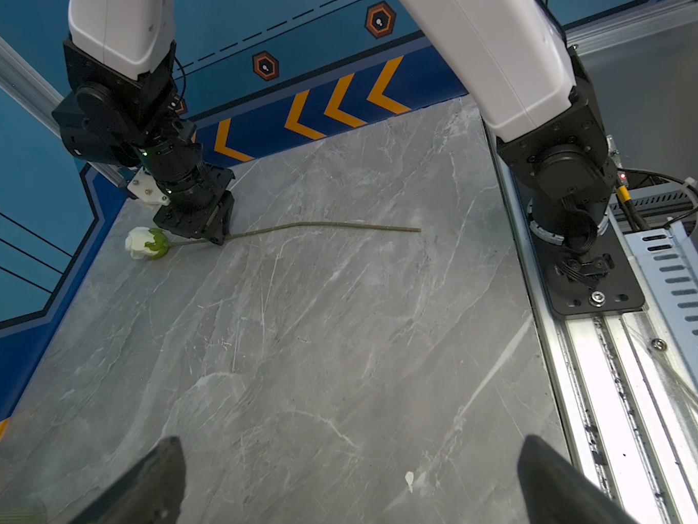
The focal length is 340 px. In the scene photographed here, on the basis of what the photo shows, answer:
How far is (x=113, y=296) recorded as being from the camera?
22.31 inches

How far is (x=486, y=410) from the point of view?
0.293 m

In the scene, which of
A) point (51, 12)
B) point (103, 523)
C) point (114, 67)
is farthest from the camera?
point (51, 12)

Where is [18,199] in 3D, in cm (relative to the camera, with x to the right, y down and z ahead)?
(-56.0, -9.9, 58.8)

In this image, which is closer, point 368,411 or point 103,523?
point 103,523

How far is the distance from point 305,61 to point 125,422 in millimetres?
544

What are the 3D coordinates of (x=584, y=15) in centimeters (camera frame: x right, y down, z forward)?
(33.9, -33.0, 48.7)

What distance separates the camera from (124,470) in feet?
1.278

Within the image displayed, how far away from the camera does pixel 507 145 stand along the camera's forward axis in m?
0.256

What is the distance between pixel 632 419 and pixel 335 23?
0.561m

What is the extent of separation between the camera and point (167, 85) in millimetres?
335

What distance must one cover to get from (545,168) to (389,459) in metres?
0.254

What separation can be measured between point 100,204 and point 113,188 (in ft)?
0.164

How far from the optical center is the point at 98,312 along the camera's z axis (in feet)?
1.832

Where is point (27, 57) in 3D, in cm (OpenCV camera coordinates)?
(-53.9, -32.1, 57.9)

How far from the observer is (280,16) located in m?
0.507

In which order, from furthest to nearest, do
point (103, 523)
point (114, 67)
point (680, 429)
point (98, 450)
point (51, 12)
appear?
point (51, 12) > point (98, 450) > point (114, 67) > point (680, 429) > point (103, 523)

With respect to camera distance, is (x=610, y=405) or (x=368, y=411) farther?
(x=368, y=411)

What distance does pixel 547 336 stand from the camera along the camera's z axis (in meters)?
0.306

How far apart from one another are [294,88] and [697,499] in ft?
2.133

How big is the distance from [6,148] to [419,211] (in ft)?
2.262

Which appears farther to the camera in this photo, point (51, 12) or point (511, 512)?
point (51, 12)

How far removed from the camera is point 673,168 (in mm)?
342
